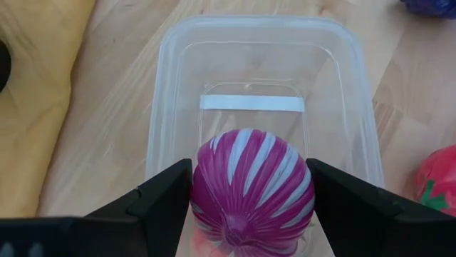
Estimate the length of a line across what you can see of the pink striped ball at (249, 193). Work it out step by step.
Real span ≈ 4.7 cm
Opposite edges: (192, 193), (313, 193)
Span in pixels = 313 - 192 = 121 px
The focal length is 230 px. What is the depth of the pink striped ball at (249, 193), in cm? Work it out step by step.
Distance = focal length · real span / span in pixels = 230 · 4.7 / 121 = 8.9 cm
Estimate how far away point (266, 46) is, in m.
0.186
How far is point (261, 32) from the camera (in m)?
0.151
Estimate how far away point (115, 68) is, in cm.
19.0
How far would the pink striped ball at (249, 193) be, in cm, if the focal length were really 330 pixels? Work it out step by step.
Distance = focal length · real span / span in pixels = 330 · 4.7 / 121 = 12.8 cm
